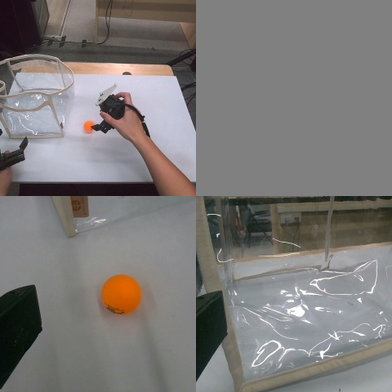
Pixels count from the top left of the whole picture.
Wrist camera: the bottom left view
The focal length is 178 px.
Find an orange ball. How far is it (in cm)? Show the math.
Position in the image: (121, 294)
Endpoints: (101, 294), (140, 294)
Span in pixels = 140 - 101 = 39 px
True span: about 3.7 cm
Distance from the camera = focal length * true span / span in pixels = 178 * 3.7 / 39 = 16.9 cm
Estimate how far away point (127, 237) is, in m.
0.22
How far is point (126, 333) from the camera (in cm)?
18.6
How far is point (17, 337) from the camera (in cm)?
6.9
